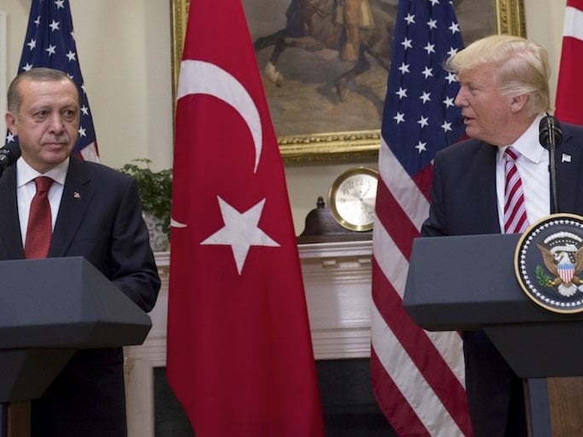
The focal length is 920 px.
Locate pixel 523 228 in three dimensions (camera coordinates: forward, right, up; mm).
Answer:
(2302, 581, -25)

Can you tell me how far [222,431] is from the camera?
3659 mm

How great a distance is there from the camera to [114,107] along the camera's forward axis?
5.01m

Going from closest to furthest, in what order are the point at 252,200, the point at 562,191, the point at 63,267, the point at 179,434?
the point at 63,267 → the point at 562,191 → the point at 252,200 → the point at 179,434

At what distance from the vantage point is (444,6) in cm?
409

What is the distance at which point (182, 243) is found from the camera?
3.79 metres

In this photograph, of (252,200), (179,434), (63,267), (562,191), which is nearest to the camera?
(63,267)

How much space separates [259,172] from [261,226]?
0.23m

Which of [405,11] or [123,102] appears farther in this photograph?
[123,102]

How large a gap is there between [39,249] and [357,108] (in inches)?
101

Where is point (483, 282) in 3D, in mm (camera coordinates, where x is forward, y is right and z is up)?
(1798, 377, -125)

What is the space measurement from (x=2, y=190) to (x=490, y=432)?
1.47 metres

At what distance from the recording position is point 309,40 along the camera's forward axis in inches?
190

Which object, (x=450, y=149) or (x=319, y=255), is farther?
(x=319, y=255)

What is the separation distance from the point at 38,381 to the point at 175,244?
5.93 feet

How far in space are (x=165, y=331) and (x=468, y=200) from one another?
2.48 m

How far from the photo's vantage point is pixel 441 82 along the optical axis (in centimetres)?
403

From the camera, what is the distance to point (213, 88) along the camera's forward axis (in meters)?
3.86

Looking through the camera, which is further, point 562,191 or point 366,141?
point 366,141

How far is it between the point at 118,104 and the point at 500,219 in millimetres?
3092

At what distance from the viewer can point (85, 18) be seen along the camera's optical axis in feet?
16.6

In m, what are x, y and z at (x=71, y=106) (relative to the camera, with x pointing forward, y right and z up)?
(2.66, -0.64, 0.32)

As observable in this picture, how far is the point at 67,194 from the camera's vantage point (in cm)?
257
